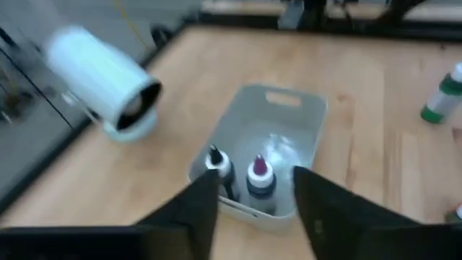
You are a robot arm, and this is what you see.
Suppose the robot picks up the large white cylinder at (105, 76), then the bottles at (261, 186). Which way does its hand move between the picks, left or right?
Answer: right
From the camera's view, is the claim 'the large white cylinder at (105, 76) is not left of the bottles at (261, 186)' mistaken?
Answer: yes
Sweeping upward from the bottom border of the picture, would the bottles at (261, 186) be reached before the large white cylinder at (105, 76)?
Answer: yes
